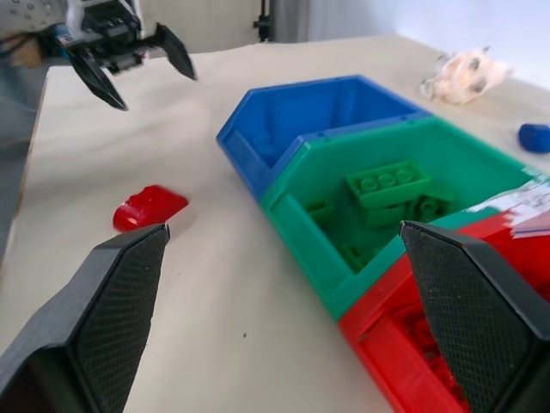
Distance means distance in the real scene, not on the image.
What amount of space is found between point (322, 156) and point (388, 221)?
8.0 centimetres

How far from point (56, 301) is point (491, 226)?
20.9cm

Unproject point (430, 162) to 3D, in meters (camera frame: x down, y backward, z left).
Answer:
(-0.040, -0.301, -0.142)

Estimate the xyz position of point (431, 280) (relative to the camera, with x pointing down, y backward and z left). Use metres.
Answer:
(0.019, -0.086, -0.041)

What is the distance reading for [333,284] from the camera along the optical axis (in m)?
0.210

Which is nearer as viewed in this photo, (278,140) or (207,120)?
(278,140)

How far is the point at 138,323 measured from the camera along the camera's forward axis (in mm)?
77

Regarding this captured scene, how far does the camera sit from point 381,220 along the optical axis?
11.05 inches

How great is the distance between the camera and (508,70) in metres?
0.486

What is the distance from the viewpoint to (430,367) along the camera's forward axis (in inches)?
6.44

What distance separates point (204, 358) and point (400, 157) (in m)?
0.224

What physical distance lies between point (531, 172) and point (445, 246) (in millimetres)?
214

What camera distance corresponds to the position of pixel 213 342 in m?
0.216

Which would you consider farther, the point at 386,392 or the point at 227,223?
the point at 227,223

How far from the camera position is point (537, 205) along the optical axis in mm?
205

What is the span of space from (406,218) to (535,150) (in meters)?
0.241

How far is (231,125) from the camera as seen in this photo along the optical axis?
341 millimetres

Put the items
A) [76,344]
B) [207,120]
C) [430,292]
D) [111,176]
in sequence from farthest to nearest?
[207,120], [111,176], [430,292], [76,344]

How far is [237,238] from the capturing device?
0.929 feet

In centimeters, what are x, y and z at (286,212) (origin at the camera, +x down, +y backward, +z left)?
(0.4, -25.4, -1.2)

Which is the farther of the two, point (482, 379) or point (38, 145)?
point (38, 145)

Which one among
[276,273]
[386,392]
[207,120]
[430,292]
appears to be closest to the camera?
[430,292]

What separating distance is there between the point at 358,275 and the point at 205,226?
0.147 meters
